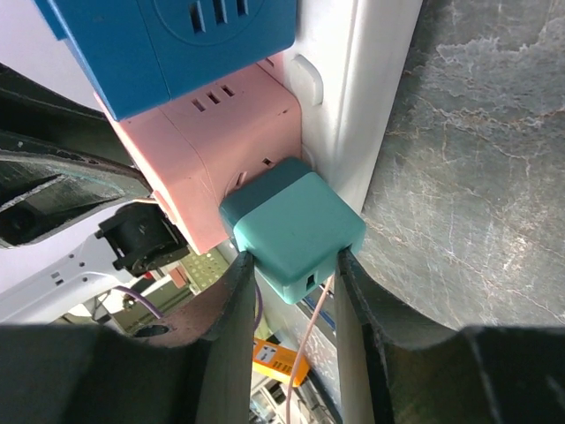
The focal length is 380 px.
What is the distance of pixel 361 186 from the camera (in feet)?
0.58

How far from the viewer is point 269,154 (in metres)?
0.15

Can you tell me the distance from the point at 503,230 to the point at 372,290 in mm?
66

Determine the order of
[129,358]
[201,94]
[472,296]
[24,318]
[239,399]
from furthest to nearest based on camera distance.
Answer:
[24,318] → [472,296] → [201,94] → [239,399] → [129,358]

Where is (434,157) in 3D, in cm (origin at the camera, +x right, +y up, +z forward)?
(5.8, 2.1, 14.2)

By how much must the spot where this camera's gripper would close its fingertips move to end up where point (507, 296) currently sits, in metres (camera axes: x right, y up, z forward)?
(0.086, -0.017, 0.001)

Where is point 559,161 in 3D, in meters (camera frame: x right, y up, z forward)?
(0.077, 0.014, 0.102)

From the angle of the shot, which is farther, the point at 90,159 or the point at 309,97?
the point at 90,159

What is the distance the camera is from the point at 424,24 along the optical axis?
11.5 cm

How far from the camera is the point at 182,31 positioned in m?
0.09

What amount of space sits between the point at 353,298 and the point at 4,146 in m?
0.16

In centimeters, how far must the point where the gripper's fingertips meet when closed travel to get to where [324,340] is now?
35.4

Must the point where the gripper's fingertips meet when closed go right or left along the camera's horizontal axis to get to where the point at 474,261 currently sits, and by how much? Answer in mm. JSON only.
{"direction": "right", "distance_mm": 75}

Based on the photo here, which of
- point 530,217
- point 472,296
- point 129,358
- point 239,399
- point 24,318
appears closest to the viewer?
point 129,358

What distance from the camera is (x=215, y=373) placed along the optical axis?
61 mm

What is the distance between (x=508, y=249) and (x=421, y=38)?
0.08 meters

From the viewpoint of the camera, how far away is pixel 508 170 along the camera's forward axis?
0.386 feet

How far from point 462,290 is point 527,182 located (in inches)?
3.00

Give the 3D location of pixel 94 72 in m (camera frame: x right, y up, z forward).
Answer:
(-0.043, 0.032, 0.089)

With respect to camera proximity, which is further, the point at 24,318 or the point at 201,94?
the point at 24,318

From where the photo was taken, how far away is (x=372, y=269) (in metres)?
0.24

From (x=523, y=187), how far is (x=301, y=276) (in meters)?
0.08

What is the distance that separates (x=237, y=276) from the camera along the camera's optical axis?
0.11 metres

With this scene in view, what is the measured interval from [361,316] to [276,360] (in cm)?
65.8

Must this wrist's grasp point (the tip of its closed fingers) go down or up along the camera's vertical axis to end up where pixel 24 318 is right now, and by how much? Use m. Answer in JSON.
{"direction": "down", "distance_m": 0.102}

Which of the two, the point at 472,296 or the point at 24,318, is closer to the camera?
the point at 472,296

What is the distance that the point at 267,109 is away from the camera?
0.455ft
